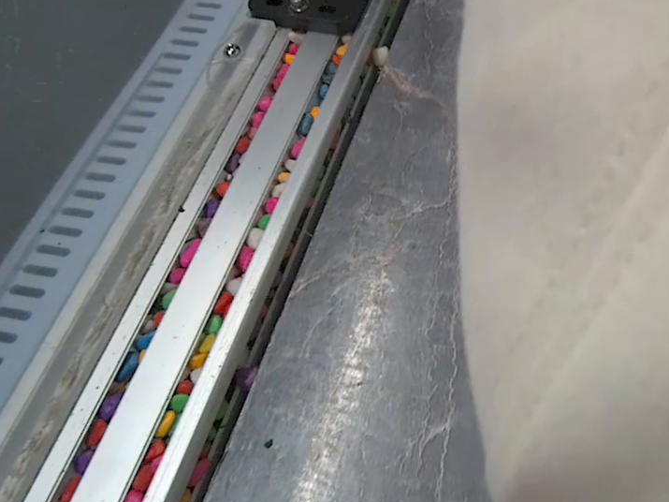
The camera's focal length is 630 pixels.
Please compare the point at (146,283) and the point at (197,77) and say which is nearer to the camera.
=> The point at (146,283)
How far does the point at (379,104) lie from the point of view of this shot?
=> 14.9in
camera to the point at (134,147) distance pls
=> 16.0in
The point at (208,88) is how far from the camera?
=> 16.4in
Work out how far the point at (51,320) is from the camera's viewpoint.
=> 14.1in
6.2in — is the point at (127,364) closer than that to the camera? Write 1 for yes and 0 for no.
=> 0
Estimate the true distance between the point at (208,88) and the point at (146,283).
=> 4.8in
